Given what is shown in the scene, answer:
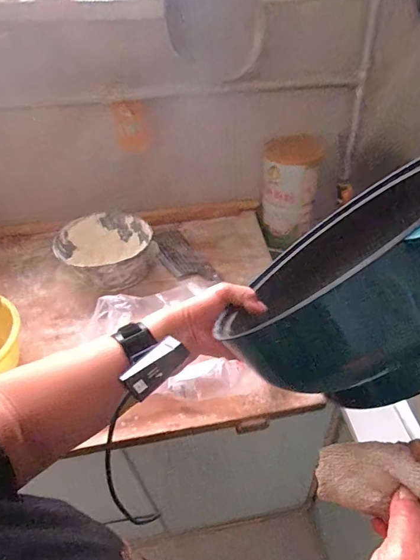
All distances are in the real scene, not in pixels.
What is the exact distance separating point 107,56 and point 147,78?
8.7 cm

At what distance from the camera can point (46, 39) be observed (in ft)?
2.719

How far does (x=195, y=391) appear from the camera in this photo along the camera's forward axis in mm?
584

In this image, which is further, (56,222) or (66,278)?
(56,222)

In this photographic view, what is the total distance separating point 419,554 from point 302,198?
78.5cm

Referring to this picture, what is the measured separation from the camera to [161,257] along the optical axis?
0.899 m

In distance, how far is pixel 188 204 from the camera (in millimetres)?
1013

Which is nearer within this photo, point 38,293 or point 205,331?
point 205,331

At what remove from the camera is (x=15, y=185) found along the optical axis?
3.113 ft

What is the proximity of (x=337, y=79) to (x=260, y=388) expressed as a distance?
0.642 metres

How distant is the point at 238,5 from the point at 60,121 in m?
0.386

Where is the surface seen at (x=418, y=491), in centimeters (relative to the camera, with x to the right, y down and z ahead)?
(13.9, 14.1, 22.2)

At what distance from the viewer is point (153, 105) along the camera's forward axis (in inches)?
34.29

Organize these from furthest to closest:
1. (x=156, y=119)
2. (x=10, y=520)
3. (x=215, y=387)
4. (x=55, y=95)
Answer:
(x=156, y=119) → (x=55, y=95) → (x=215, y=387) → (x=10, y=520)

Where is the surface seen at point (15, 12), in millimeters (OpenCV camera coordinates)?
(-307, -418, 788)

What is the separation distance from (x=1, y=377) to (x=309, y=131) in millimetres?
780

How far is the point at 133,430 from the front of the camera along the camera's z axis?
566mm

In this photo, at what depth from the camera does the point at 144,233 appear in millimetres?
875

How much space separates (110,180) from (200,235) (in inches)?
9.05

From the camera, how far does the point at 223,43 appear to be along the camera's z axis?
0.844m

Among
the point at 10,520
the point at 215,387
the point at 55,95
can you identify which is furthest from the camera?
the point at 55,95

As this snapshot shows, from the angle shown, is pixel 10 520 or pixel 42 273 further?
pixel 42 273

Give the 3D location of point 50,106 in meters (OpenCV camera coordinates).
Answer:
(-0.277, -0.292, 0.825)
